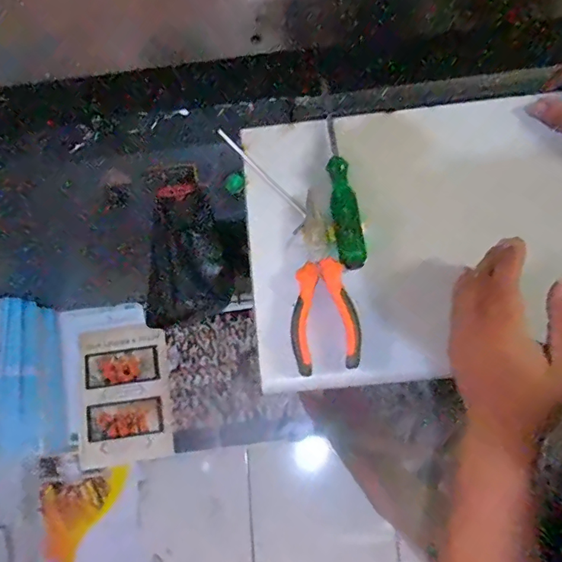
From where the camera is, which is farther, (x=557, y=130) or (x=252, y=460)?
(x=252, y=460)

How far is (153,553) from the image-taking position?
0.980m

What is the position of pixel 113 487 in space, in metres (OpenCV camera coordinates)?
(-0.376, 0.463, 1.009)

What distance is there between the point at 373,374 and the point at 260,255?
0.143 metres

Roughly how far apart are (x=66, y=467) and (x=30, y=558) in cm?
18.3

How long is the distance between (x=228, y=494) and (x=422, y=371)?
776mm

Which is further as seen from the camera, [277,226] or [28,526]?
[28,526]

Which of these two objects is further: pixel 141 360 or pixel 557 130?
pixel 141 360

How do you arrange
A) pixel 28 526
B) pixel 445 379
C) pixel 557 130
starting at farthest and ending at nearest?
pixel 28 526, pixel 557 130, pixel 445 379

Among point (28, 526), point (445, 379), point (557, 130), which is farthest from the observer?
point (28, 526)

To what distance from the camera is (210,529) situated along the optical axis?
987mm

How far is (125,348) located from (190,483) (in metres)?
0.340

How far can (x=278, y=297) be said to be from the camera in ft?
1.315

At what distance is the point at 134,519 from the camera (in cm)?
99.6

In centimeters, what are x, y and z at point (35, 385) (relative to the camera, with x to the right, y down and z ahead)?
(-52.1, 22.3, 95.5)

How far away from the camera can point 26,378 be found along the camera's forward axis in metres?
0.940

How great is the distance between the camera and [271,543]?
38.17 inches

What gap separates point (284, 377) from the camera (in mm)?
384

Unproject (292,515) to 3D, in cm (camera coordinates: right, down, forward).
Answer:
(2.5, 51.3, 98.3)

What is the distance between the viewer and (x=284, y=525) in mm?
980

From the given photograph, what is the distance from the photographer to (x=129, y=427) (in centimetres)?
102.6

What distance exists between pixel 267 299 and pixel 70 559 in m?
0.934

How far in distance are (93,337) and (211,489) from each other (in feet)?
1.460
